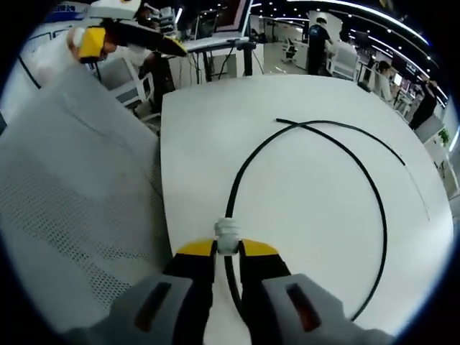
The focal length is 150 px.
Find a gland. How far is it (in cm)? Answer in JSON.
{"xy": [228, 234], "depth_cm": 11.7}
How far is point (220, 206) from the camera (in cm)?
18.7
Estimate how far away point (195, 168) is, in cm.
22.5
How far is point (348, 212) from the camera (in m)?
0.164
